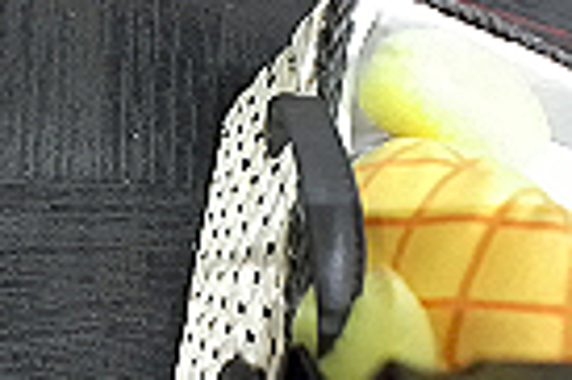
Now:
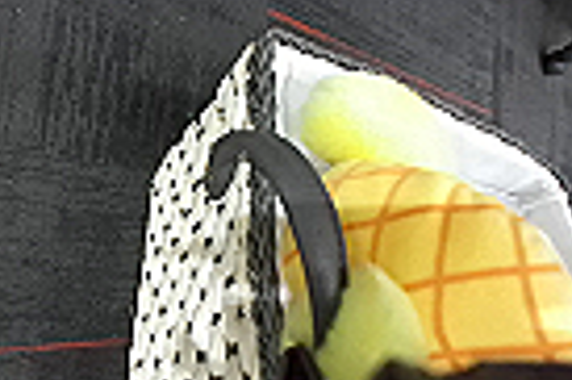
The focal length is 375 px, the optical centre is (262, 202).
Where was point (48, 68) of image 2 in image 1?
[111, 79]
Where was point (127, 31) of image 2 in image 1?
[197, 20]
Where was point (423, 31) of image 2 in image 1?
out of view
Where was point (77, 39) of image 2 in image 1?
[140, 38]
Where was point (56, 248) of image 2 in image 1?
[145, 306]
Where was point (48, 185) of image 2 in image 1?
[128, 226]
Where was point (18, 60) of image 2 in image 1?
[76, 73]
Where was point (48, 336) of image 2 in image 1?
out of view
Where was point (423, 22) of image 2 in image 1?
out of view
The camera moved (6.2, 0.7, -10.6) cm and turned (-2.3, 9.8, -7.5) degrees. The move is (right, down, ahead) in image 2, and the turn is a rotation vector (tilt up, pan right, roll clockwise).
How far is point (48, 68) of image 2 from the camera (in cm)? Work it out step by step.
Match in image 1: (111, 79)
Lens distortion: small
Corrected for the turn = (111, 79) rotated by (2.3, -9.8, 7.5) degrees = (48, 25)
Disparity in y = 25 - 68 = -43 px
Pixels from centre = 25 - 202 = -177 px
Depth = (focal length * move down - pixels from centre * move ahead) / disparity = (375 * 0.7 - (-177) * (-10.6)) / (-43) = (262.5 - 1876.2) / (-43) = -1613.7 / (-43) = 37.5 cm
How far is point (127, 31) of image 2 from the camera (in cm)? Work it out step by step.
Match in image 1: (197, 20)
Lens distortion: small
Corrected for the turn = (197, 20) rotated by (2.3, -9.8, 7.5) degrees = (154, -19)
Disparity in y = -19 - 31 = -50 px
Pixels from centre = -19 - 202 = -221 px
Depth = (focal length * move down - pixels from centre * move ahead) / disparity = (375 * 0.7 - (-221) * (-10.6)) / (-50) = (262.5 - 2342.6) / (-50) = -2080.1 / (-50) = 41.6 cm
